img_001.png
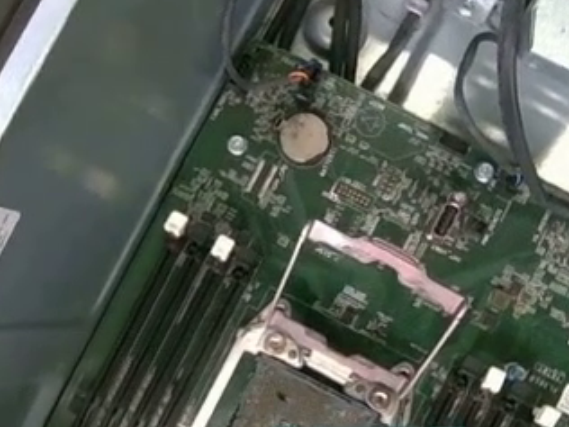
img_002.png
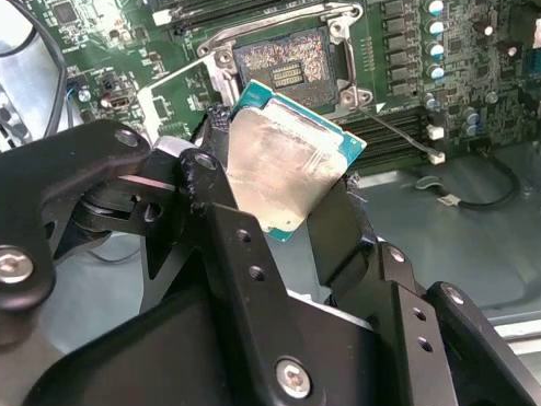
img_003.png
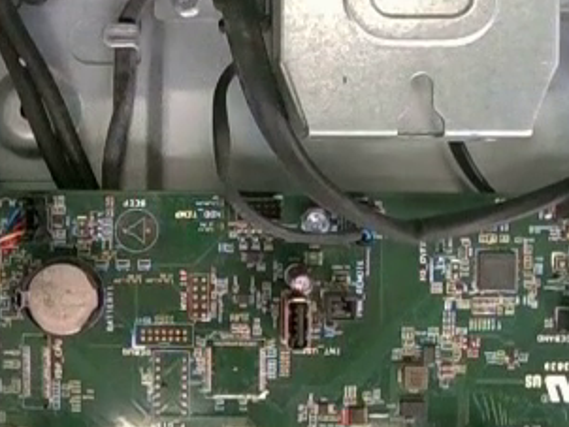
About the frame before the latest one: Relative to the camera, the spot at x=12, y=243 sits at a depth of 6 cm.
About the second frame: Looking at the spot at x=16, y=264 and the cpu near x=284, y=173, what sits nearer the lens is the spot at x=16, y=264.
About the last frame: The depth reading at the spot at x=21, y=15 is 22 cm.
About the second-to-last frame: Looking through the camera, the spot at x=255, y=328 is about 7 cm away.
